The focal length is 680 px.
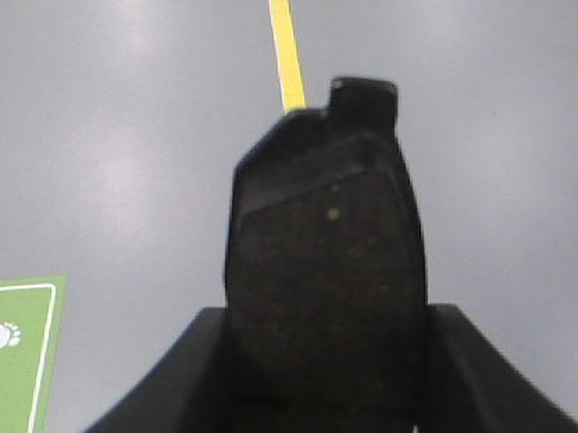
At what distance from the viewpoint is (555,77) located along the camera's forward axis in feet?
5.689

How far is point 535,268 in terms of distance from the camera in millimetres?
1336

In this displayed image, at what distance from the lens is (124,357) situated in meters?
1.189

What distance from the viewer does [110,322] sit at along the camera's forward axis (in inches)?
48.52

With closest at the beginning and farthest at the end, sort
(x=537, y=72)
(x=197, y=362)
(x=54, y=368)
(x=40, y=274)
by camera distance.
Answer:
1. (x=197, y=362)
2. (x=54, y=368)
3. (x=40, y=274)
4. (x=537, y=72)

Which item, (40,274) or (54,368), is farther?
(40,274)

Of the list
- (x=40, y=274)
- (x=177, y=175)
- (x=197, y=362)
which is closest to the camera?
(x=197, y=362)

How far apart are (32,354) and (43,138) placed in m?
0.553

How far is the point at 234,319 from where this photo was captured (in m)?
0.126

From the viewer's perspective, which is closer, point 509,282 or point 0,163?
point 509,282

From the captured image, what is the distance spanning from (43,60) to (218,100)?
466 millimetres

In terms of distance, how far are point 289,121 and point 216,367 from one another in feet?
0.142

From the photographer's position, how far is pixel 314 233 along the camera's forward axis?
11.9 centimetres

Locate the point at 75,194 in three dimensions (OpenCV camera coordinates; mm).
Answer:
(-434, -45, 1435)

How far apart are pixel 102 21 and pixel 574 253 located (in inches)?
52.06

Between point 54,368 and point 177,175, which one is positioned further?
point 177,175

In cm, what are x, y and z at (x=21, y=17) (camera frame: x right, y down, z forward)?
(-71.2, -53.4, 186.5)

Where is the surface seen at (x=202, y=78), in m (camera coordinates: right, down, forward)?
(-0.214, -0.341, 1.693)

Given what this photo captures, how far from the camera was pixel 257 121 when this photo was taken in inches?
62.11

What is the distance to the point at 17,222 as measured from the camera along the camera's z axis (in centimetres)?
138.6

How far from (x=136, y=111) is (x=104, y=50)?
0.265 meters

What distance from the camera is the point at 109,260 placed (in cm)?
132.3

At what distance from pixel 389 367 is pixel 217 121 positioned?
1489 millimetres
